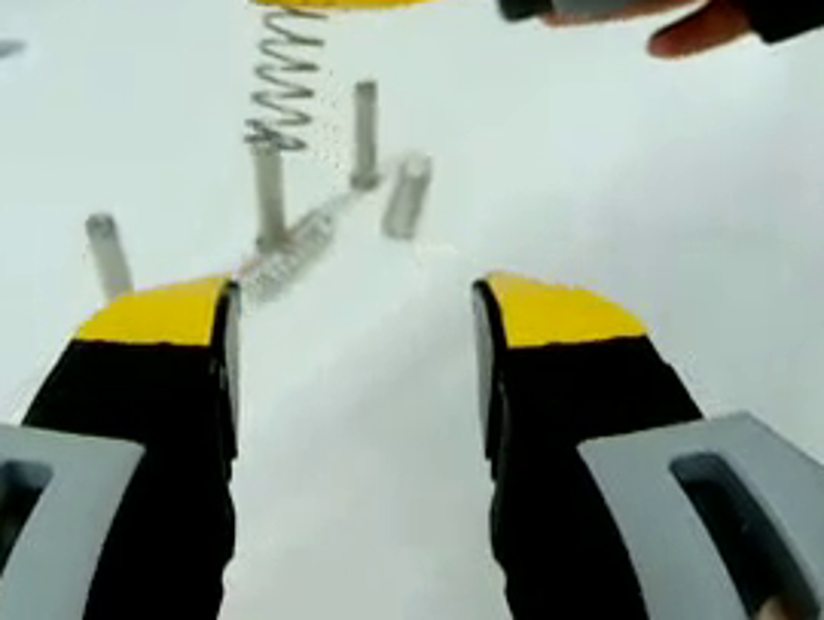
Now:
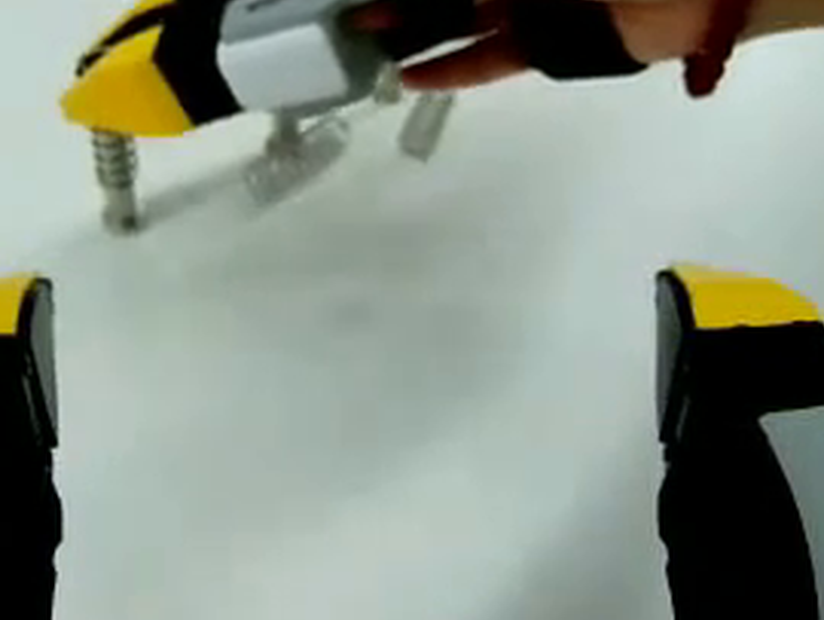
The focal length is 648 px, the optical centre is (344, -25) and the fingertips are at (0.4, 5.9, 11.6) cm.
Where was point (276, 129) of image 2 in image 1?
[264, 229]
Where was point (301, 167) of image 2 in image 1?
[292, 263]
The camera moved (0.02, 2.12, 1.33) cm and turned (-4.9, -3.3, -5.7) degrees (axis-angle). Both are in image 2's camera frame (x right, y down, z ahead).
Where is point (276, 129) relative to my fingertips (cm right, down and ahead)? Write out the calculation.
Match in image 1: (264, 229)
Lens distortion: too large to triangulate
Depth ≈ 26.7 cm
Right of the camera ≈ -2.9 cm
Down from the camera ≈ 6.5 cm
From the fingertips = (right, down, depth) - fingertips = (-2.9, 6.5, 26.7) - (0.4, 5.9, 11.6) = (-3.3, 0.6, 15.1) cm
Would the fingertips close on that exact spot? no
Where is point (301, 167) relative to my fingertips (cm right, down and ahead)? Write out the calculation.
Match in image 1: (292, 263)
Lens distortion: too large to triangulate
Depth ≈ 26.0 cm
Right of the camera ≈ -1.8 cm
Down from the camera ≈ 8.0 cm
From the fingertips = (right, down, depth) - fingertips = (-1.8, 8.0, 26.0) - (0.4, 5.9, 11.6) = (-2.2, 2.1, 14.4) cm
Would the fingertips close on that exact spot? no
